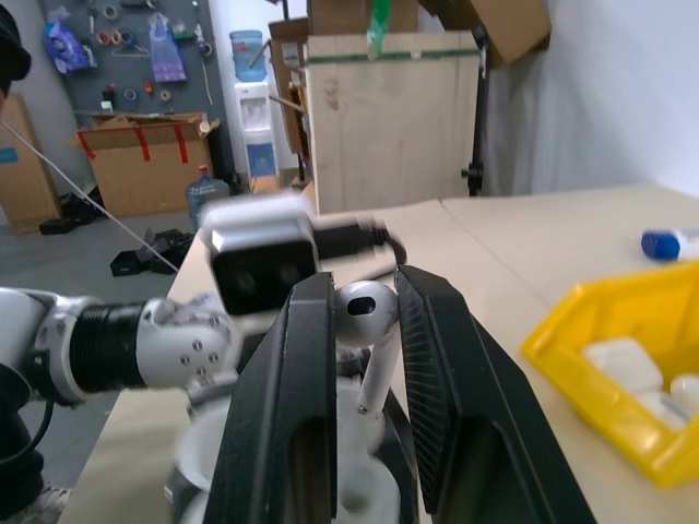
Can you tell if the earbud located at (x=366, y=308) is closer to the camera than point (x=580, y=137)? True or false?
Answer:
true
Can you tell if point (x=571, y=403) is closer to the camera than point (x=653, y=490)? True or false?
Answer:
false
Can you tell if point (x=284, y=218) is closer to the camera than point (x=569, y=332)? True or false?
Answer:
true
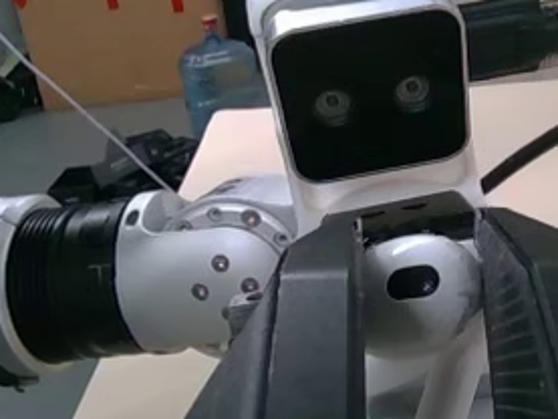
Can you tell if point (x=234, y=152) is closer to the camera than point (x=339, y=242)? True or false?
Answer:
false
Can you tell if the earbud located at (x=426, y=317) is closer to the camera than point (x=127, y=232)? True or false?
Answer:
true
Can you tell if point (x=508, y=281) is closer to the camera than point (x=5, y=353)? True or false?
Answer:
true
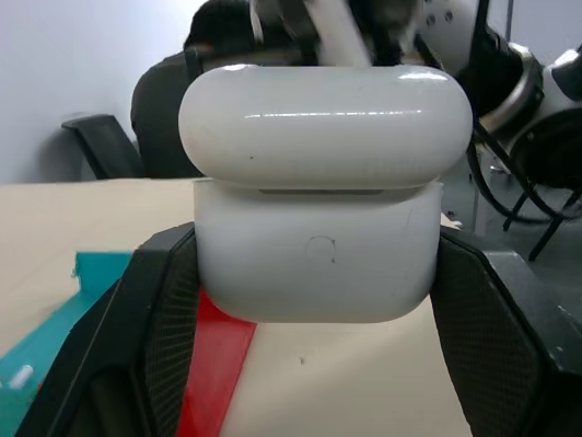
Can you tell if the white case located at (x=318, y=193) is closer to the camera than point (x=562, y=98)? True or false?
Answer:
true
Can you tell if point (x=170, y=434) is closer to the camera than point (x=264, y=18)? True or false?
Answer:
true
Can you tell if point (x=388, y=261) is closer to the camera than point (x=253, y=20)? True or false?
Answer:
true
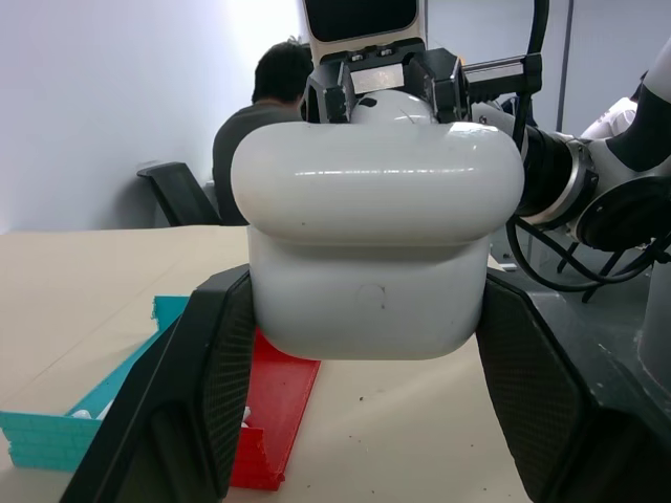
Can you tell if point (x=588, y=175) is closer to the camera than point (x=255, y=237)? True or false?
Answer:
false
